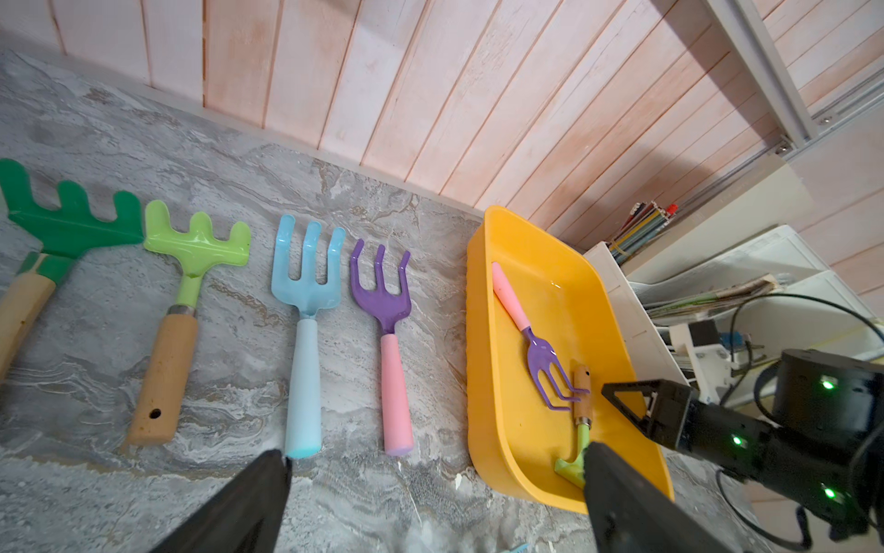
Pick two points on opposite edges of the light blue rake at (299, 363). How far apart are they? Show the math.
True size ≈ 20.2 cm
Opposite edges: (292, 457), (311, 222)
Size in pixels = √((311 − 292)² + (457 − 222)²) = 236 px
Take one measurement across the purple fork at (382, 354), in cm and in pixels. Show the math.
True size ≈ 20.0 cm
Opposite edges: (379, 245), (385, 449)
Size in pixels = √((385 − 379)² + (449 − 245)²) = 204 px
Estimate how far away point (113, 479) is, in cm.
18.2
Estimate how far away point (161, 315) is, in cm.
23.7
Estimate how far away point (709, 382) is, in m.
0.335
